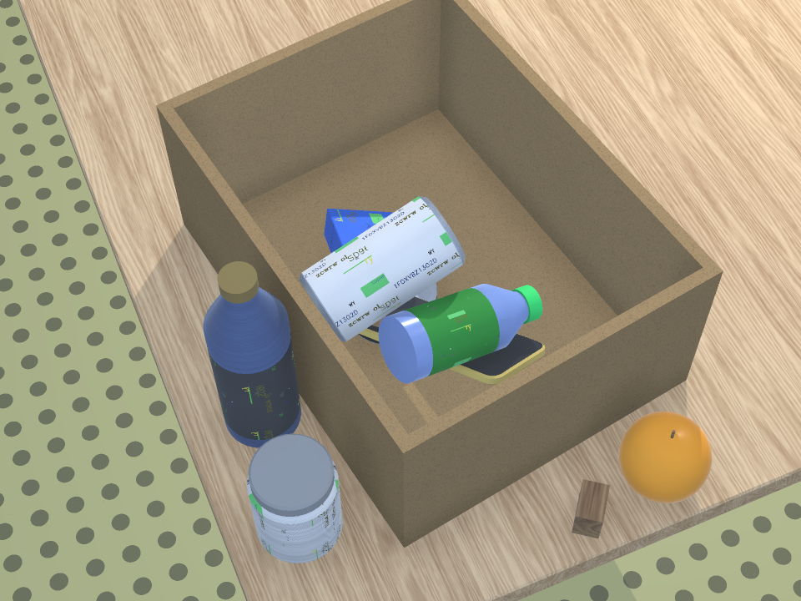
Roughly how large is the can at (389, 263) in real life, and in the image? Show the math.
Real span ≈ 12.1 cm
Opposite edges: (319, 310), (448, 225)
Span in the image = √((448 - 319)² + (310 - 225)²) = 154 px
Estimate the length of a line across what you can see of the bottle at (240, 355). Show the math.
Real span ≈ 6.5 cm
Opposite edges: (211, 362), (291, 344)
Span in the image = √((291 - 211)² + (362 - 344)²) = 82 px
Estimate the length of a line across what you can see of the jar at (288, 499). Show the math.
Real span ≈ 6.9 cm
Opposite edges: (252, 508), (339, 488)
Span in the image = √((339 - 252)² + (508 - 488)²) = 89 px
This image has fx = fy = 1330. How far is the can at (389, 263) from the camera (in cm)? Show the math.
Depth = focal length · real span / span in the image = 1330 · 12.1 / 154 = 104.5 cm
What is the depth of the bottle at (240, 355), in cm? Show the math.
Depth = focal length · real span / span in the image = 1330 · 6.5 / 82 = 105.4 cm
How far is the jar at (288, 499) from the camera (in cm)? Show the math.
Depth = focal length · real span / span in the image = 1330 · 6.9 / 89 = 103.1 cm
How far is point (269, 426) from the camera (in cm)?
113.0
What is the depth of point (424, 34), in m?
1.272
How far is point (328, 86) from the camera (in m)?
1.248
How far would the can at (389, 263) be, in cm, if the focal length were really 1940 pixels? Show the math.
Depth = focal length · real span / span in the image = 1940 · 12.1 / 154 = 152.4 cm
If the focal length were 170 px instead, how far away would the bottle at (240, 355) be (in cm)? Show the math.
Depth = focal length · real span / span in the image = 170 · 6.5 / 82 = 13.5 cm
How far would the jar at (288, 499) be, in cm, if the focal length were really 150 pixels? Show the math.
Depth = focal length · real span / span in the image = 150 · 6.9 / 89 = 11.6 cm
